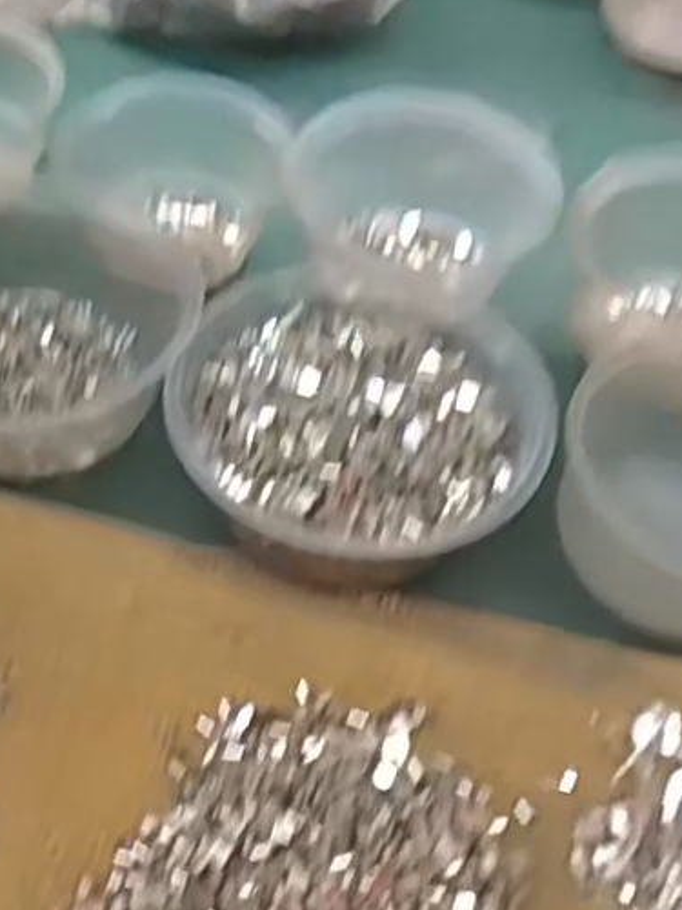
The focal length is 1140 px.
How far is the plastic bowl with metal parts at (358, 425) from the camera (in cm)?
44.3
